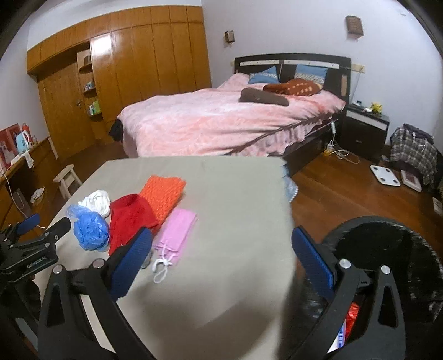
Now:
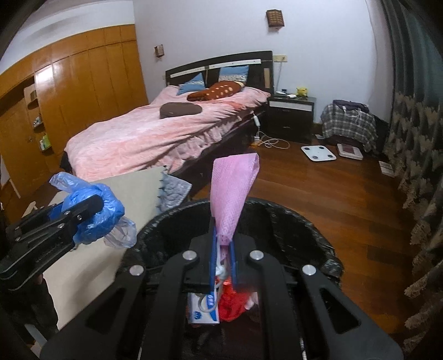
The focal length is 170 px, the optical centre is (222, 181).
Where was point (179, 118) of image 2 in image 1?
[268, 106]
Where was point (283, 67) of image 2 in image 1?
[360, 78]
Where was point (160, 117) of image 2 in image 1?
[240, 101]
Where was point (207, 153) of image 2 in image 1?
[290, 151]
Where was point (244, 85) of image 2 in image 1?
[322, 88]
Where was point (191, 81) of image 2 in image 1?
[264, 72]
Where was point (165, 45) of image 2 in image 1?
[236, 32]
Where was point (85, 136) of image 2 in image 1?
[145, 106]
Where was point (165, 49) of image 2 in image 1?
[235, 36]
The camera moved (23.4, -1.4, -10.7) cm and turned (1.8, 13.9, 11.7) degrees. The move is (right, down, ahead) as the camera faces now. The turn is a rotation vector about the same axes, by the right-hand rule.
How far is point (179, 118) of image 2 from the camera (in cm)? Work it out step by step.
In image 1: (268, 106)
Lens distortion: too large to triangulate
Depth ≈ 102.1 cm
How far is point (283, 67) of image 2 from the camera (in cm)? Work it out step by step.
In image 1: (360, 78)
Lens distortion: too large to triangulate
Depth ≈ 157.6 cm
